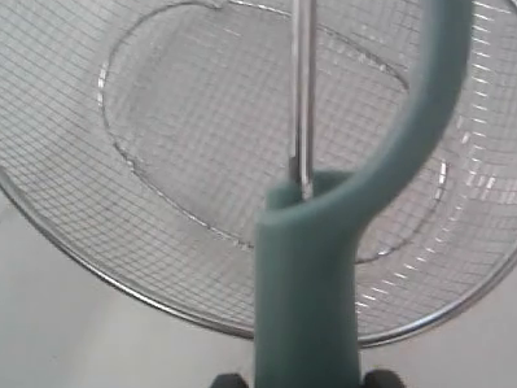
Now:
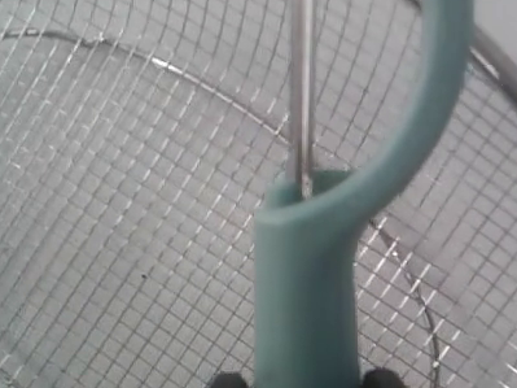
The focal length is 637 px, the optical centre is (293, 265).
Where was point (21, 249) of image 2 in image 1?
[184, 132]
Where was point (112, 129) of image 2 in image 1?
[237, 51]
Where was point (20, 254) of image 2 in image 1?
[184, 135]
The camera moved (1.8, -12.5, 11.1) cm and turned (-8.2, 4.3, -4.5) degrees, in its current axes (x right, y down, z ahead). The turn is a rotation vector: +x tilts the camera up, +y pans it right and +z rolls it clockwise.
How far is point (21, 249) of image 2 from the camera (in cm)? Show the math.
In image 1: (184, 132)
Lens distortion: small
Without the rotation = (184, 132) rotated by (8.2, -4.3, 4.5) degrees = (143, 20)
Shift in y = 20 - 249 = -229 px
Pixels from centre = 20 - 265 = -245 px
Depth = (focal length × move down - pixels from centre × move ahead) / shift = (637 × (-12.5) - (-245) × 11.1) / (-229) = (-7962.5 - (-2719.5)) / (-229) = -5243 / (-229) = 22.9 cm
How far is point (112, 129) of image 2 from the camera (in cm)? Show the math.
In image 1: (237, 51)
Lens distortion: small
Without the rotation = (237, 51) rotated by (8.2, -4.3, 4.5) degrees = (205, -65)
Shift in y = -65 - 129 = -194 px
Pixels from centre = -65 - 265 = -330 px
Depth = (focal length × move down - pixels from centre × move ahead) / shift = (637 × (-12.5) - (-330) × 11.1) / (-194) = (-7962.5 - (-3663)) / (-194) = -4299.5 / (-194) = 22.2 cm
